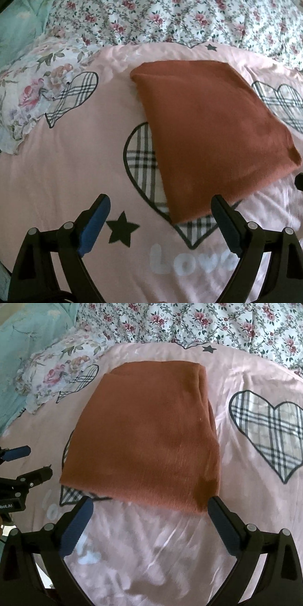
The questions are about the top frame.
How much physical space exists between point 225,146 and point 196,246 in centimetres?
13.3

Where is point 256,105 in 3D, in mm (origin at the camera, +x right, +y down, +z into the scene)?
(185, -86, 198)

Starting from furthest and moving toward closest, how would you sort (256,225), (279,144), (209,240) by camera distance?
(279,144)
(209,240)
(256,225)

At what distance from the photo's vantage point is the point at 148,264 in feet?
0.443

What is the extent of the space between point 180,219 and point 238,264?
4.50 inches

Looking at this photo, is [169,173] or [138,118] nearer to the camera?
[169,173]

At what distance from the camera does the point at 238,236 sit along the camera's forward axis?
0.060 m

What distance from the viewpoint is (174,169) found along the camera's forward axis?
16.9cm

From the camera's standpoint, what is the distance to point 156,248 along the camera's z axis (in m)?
0.146

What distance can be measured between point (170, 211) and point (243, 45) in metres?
0.572

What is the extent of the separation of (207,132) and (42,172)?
0.971 ft

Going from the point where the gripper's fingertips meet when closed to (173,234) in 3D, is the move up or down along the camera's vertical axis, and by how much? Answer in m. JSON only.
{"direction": "down", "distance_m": 0.063}

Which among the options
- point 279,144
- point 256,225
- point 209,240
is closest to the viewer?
point 256,225

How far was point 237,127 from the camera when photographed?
7.15 inches

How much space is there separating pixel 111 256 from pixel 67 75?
47.9 cm

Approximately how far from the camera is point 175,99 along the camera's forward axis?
210 millimetres

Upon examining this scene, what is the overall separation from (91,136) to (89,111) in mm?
75

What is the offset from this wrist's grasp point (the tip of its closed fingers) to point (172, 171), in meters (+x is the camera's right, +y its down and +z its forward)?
(0.017, -0.016, 0.040)

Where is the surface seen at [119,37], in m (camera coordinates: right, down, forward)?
(-0.121, -0.404, 0.384)

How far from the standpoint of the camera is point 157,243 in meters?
0.149

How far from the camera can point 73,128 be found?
10.43 inches

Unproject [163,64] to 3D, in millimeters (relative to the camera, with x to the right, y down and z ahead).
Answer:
(25, -197, 279)

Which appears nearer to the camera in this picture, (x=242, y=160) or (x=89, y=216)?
(x=89, y=216)

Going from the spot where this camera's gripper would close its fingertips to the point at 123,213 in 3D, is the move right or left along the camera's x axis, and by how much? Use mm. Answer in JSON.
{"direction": "left", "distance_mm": 45}

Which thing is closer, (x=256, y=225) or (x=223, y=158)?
(x=256, y=225)

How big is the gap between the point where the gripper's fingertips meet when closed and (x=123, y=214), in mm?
75

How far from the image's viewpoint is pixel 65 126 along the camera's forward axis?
272 millimetres
